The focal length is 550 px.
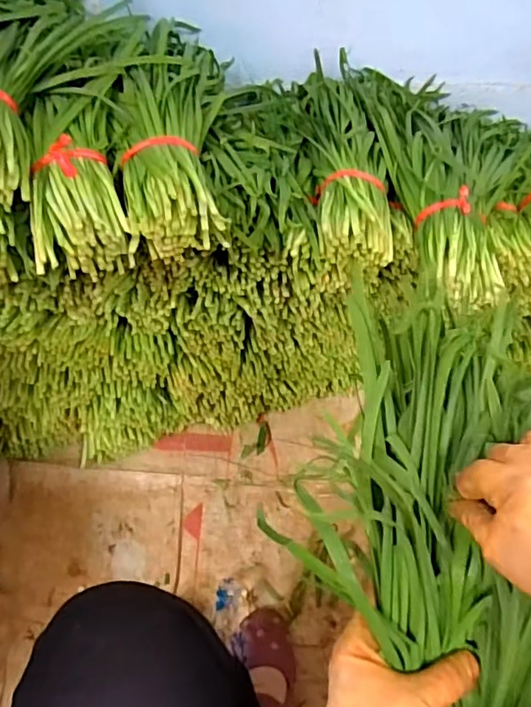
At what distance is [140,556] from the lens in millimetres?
797

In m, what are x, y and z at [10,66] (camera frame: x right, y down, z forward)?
(-0.279, -0.314, 0.602)

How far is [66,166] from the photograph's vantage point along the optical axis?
0.57 metres

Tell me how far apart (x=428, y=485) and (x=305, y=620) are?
0.45 metres

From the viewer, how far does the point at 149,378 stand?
796 mm

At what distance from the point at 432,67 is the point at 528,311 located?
0.44 metres

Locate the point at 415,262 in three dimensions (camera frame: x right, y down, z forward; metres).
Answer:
(0.196, -0.119, 0.719)

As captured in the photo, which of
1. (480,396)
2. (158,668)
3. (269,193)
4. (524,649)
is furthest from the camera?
(269,193)

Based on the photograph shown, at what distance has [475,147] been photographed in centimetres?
81.5

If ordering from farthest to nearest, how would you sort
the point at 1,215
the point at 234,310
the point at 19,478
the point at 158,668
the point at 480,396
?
the point at 19,478, the point at 234,310, the point at 1,215, the point at 480,396, the point at 158,668

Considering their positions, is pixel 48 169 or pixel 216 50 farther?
pixel 216 50

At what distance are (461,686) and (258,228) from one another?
20.14 inches

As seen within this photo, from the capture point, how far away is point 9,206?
0.56m

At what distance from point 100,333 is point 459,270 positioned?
1.527 ft

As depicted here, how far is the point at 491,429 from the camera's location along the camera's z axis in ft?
1.37

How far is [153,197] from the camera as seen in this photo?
57.2cm

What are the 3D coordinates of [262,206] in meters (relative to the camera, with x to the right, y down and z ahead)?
(-0.004, -0.180, 0.676)

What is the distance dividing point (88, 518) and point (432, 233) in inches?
24.95

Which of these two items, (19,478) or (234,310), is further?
(19,478)

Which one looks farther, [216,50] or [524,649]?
[216,50]

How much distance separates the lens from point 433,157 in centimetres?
75.7

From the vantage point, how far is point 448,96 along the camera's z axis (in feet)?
3.11

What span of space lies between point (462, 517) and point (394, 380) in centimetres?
10.7
